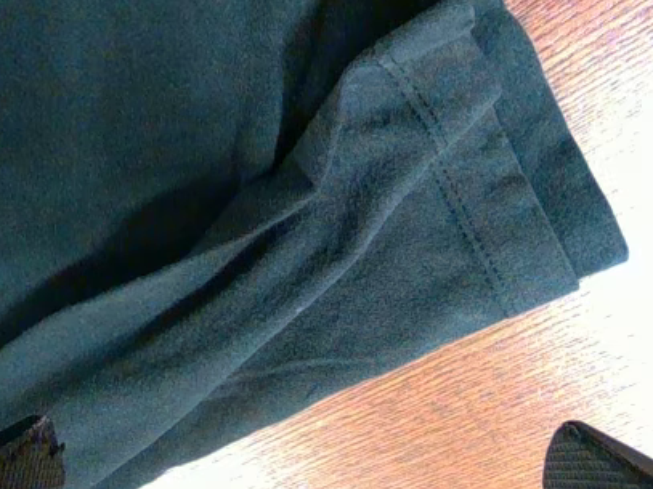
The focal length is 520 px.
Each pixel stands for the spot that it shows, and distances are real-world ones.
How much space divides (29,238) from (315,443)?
0.14 metres

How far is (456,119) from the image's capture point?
15.9 centimetres

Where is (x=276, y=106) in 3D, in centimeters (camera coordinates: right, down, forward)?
(-1.6, -4.4, 16.6)

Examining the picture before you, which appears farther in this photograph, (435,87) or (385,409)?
(385,409)

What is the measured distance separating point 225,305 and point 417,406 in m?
0.09

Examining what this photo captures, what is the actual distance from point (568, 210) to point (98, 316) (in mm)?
166

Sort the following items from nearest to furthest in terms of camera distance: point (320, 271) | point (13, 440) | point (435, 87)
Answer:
point (13, 440), point (435, 87), point (320, 271)

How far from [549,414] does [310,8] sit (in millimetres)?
170

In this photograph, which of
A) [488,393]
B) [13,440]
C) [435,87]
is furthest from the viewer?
[488,393]

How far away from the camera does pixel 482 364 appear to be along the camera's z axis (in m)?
0.20

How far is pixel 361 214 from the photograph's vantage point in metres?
0.17

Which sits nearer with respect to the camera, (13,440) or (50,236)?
(13,440)

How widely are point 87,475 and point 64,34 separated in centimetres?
17.8

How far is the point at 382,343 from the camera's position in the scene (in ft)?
0.62

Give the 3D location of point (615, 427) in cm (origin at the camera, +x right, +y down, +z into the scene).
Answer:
(11.0, 7.0, 20.2)

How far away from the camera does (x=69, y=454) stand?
212 millimetres

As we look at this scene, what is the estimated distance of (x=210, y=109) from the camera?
0.17 metres

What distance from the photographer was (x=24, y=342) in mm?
191

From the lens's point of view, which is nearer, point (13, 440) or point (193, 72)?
point (13, 440)

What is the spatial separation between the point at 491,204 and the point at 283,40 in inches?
3.26

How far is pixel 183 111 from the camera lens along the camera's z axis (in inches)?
6.55

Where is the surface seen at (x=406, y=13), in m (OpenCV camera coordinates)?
(0.023, -0.066, 0.152)

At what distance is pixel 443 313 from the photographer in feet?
0.60
